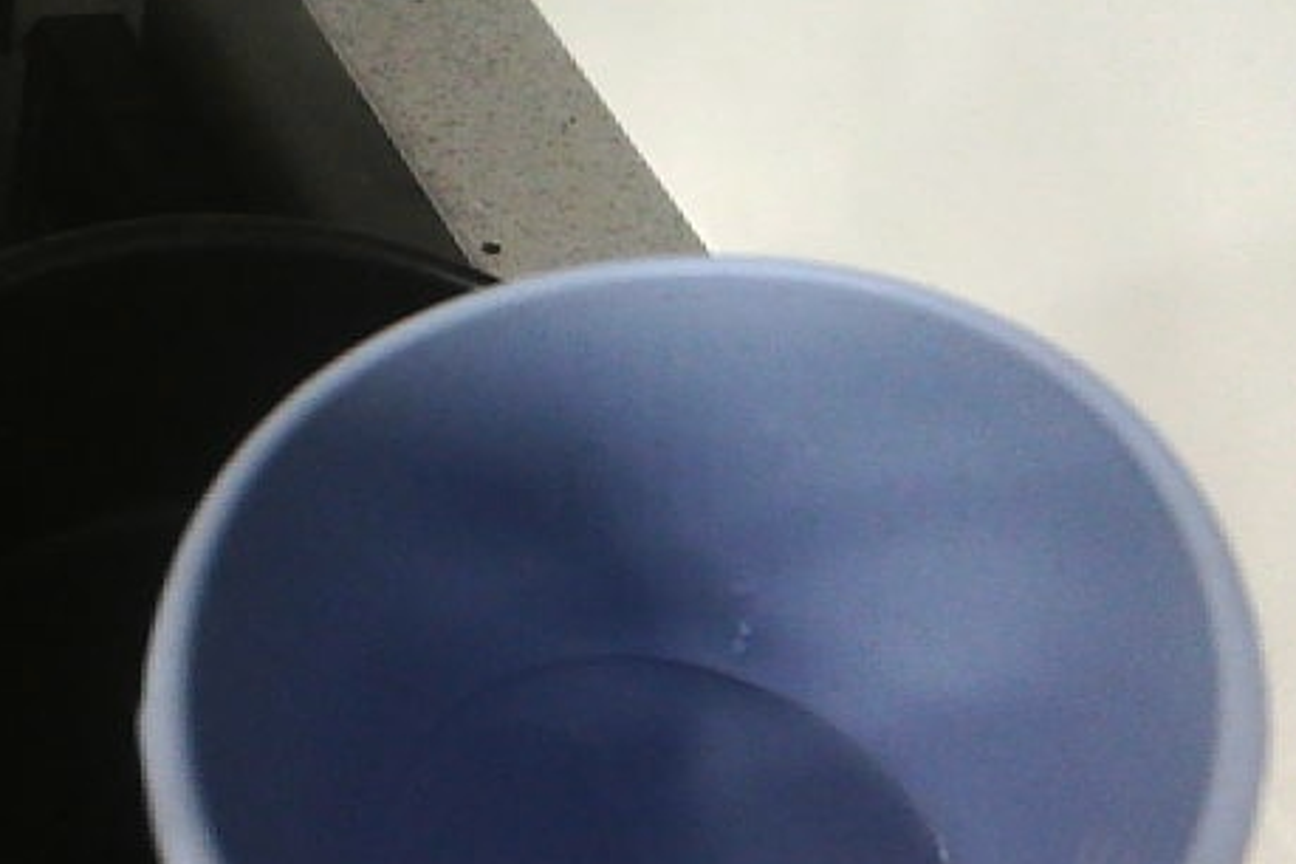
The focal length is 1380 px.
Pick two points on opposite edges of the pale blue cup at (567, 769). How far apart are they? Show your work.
Physical span ≈ 7.8 cm
Endpoints: (148, 769), (1257, 769)
Span in pixels = 1257 − 148 = 1109 px
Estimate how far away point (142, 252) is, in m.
0.239
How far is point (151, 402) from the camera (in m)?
0.272
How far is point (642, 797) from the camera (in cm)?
16.6
